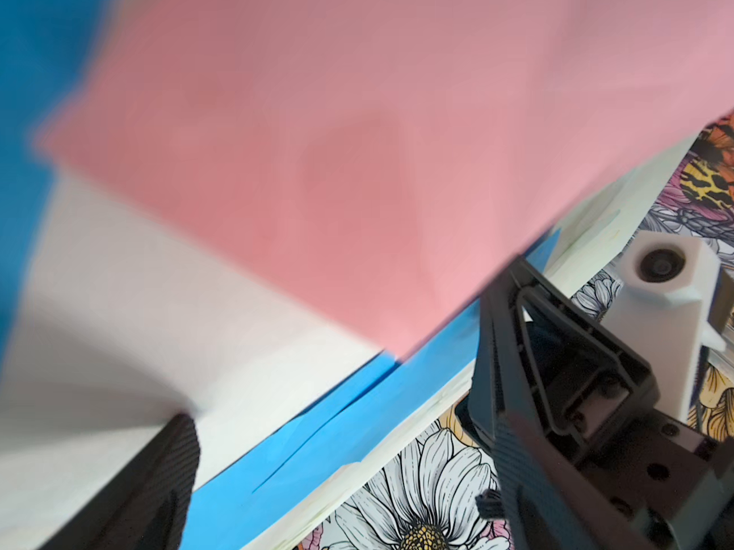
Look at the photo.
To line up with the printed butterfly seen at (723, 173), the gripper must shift right.
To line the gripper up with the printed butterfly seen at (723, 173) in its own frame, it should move 30.7 cm right and 2.1 cm down.
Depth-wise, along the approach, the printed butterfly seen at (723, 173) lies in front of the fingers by 23.4 cm.
